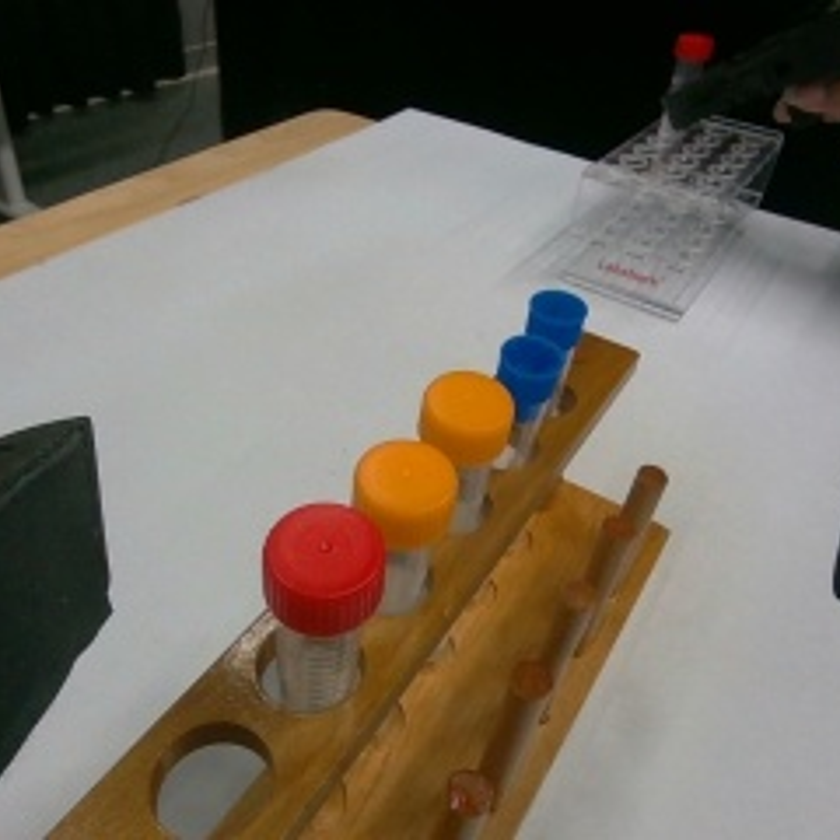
First claim: the short blue-capped tube at 530,365 is not nearer the camera than the red cap at 323,540. Second claim: the red cap at 323,540 is not nearer the camera than the short blue-capped tube at 530,365. Which is mistaken, the second claim or the first claim?
the second claim
A bar sliding in from the right side of the image would reach which one last, the short blue-capped tube at 530,365 or the red cap at 323,540?
the red cap
If the arm carries something sideways from the red cap at 323,540 to the short blue-capped tube at 530,365, which direction does it move across the picture, right or left?
right
Trimming the image upward from its lower edge, which of the short blue-capped tube at 530,365 or the red cap at 323,540 is the first to be trimmed off?
the red cap
